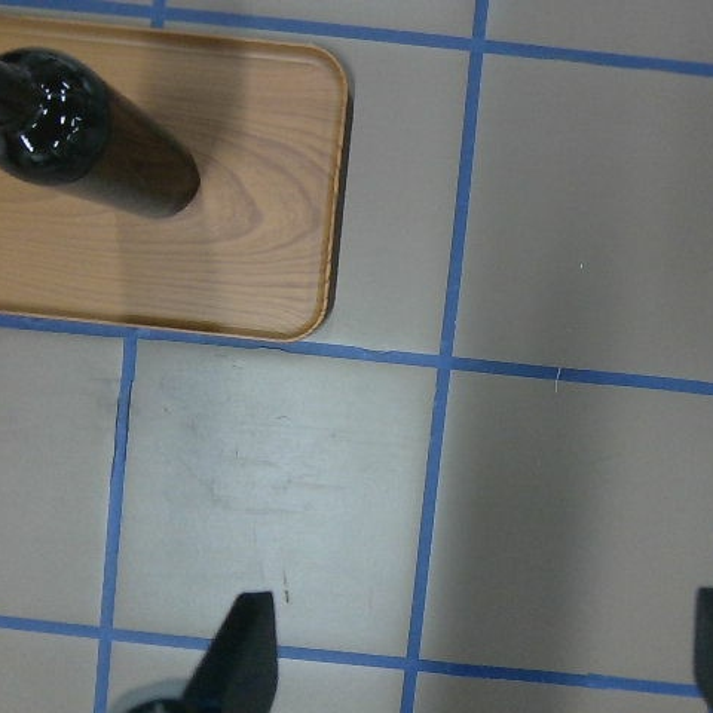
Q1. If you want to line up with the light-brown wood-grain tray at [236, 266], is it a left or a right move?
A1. left

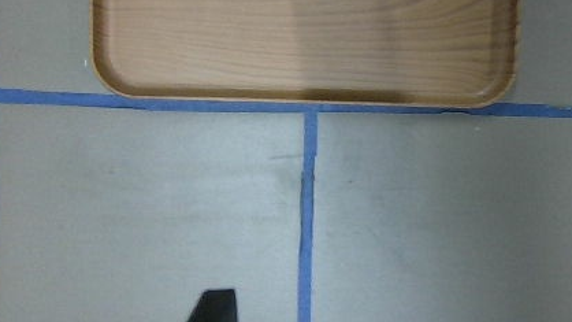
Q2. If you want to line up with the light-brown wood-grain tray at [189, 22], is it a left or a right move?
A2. left

